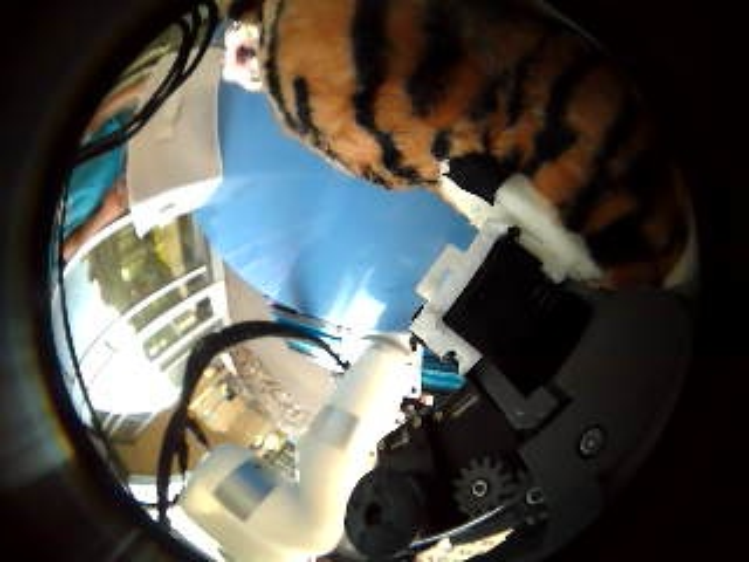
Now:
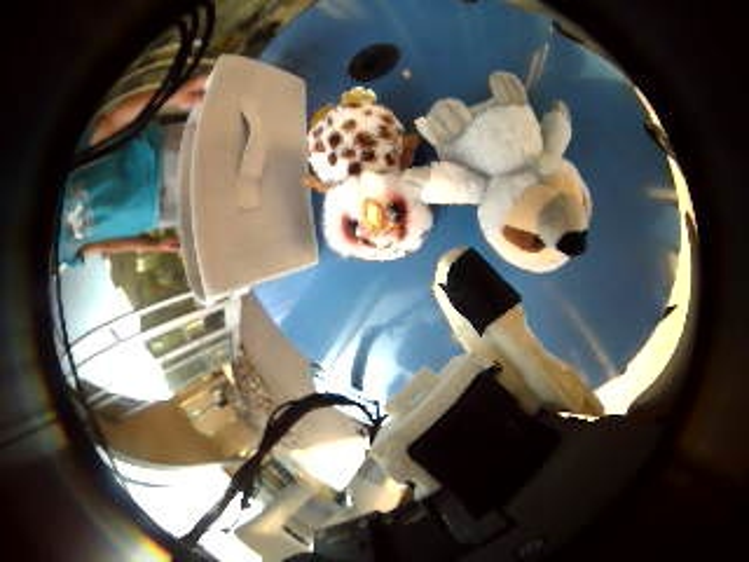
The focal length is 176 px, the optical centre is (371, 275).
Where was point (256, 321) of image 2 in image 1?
[241, 299]
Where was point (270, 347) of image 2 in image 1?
hidden
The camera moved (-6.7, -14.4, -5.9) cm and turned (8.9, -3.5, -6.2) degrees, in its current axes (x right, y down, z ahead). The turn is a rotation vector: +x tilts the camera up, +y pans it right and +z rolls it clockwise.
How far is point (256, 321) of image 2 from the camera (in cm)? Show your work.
Same point in image 1: (241, 299)
Lens distortion: too large to triangulate
Estimated depth ≈ 229.6 cm
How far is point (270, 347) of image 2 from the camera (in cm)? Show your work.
Same point in image 1: hidden, so can't triangulate
Estimated depth ≈ 227.7 cm
